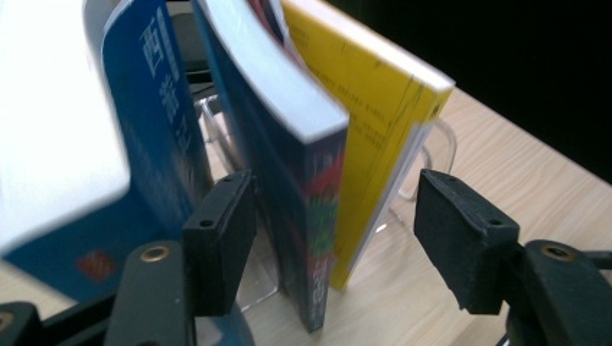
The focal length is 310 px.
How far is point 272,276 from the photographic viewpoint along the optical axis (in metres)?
0.309

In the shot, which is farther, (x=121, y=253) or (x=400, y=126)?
(x=400, y=126)

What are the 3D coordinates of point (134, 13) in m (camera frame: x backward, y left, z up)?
(-0.151, 0.083, 0.077)

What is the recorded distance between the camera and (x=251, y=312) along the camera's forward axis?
0.288m

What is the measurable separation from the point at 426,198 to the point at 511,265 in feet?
0.097

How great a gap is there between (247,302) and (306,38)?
235 mm

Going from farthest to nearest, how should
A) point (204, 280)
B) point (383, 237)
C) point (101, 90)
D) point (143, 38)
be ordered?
point (383, 237)
point (143, 38)
point (101, 90)
point (204, 280)

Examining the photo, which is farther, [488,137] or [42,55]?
[488,137]

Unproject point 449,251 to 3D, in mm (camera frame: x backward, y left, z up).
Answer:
(-81, -37, -20)

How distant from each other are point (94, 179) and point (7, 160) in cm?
2.4

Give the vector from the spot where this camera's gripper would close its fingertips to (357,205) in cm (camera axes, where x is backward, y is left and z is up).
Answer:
(-11.1, -2.7, -1.6)

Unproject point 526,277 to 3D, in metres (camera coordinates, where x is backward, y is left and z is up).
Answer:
(-0.061, -0.043, -0.020)

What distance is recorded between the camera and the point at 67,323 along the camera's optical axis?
2.36 inches

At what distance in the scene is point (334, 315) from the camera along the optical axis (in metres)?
0.291

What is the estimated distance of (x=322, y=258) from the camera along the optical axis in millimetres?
172

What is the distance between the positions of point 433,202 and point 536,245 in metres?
0.027

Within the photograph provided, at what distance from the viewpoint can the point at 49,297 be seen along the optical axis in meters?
0.284

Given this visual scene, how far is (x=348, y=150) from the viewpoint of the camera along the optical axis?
0.674 feet

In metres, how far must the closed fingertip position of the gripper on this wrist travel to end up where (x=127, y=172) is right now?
0.066

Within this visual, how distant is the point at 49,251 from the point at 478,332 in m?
0.335

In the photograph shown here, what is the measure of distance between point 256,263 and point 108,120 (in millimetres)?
255

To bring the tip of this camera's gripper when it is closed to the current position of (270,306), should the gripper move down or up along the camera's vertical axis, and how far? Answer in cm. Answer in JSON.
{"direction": "down", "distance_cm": 11.7}

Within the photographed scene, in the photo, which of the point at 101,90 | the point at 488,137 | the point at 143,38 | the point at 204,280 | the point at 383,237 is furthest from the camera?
the point at 488,137

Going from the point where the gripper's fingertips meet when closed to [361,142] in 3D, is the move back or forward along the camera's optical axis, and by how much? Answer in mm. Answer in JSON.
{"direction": "forward", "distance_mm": 80}

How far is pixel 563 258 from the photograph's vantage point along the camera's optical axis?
6.1cm

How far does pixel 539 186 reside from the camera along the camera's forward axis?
16.11 inches

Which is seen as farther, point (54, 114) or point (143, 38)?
point (143, 38)
